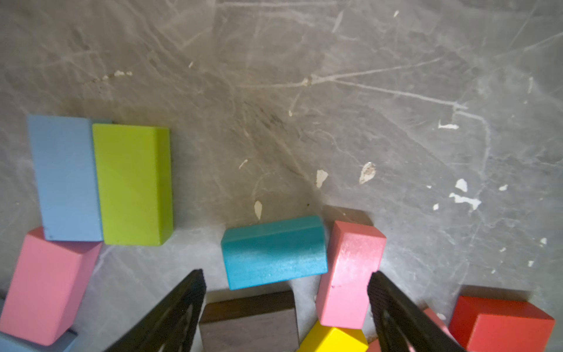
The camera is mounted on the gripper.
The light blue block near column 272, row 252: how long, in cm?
Best guess, 5.9 cm.
